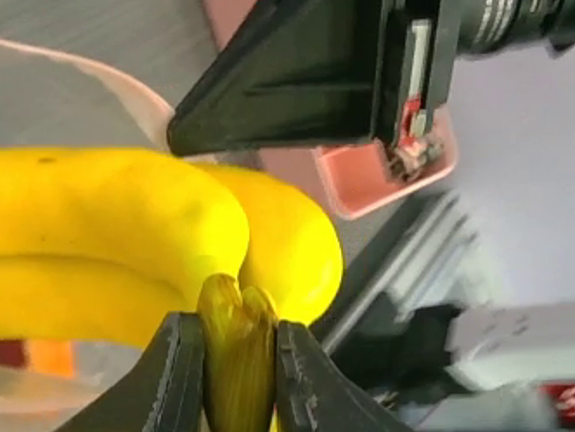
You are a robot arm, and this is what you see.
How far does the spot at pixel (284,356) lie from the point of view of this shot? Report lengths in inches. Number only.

4.5

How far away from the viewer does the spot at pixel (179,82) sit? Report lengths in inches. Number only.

25.0

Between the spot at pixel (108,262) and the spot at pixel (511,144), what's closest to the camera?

spot at pixel (108,262)

